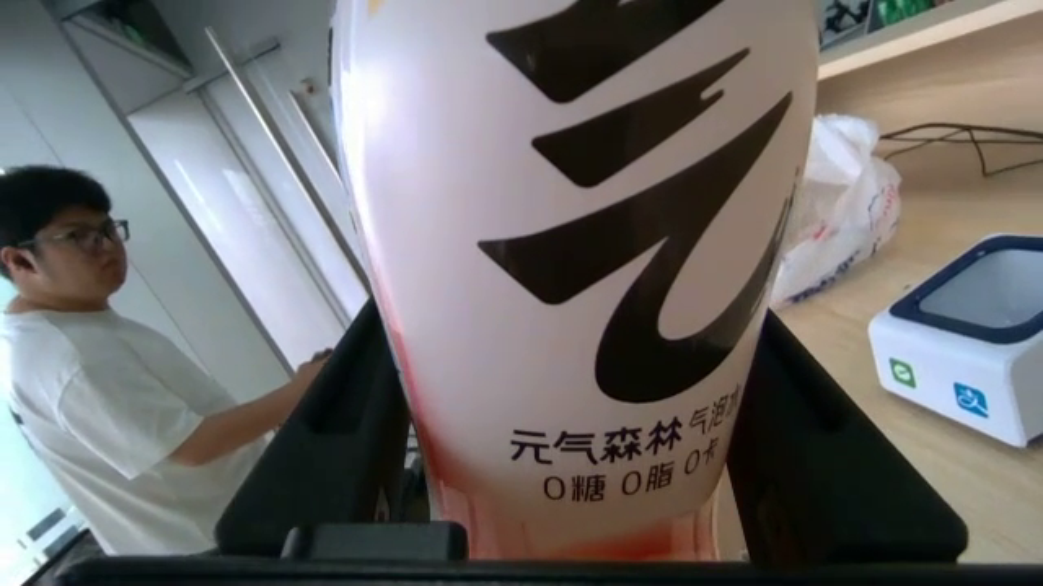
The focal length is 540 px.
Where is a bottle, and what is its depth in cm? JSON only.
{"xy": [574, 132], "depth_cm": 5.6}
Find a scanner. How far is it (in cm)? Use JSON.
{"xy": [849, 521], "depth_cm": 6.5}
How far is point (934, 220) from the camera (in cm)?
51.3
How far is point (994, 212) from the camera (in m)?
0.47
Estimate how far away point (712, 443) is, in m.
0.08
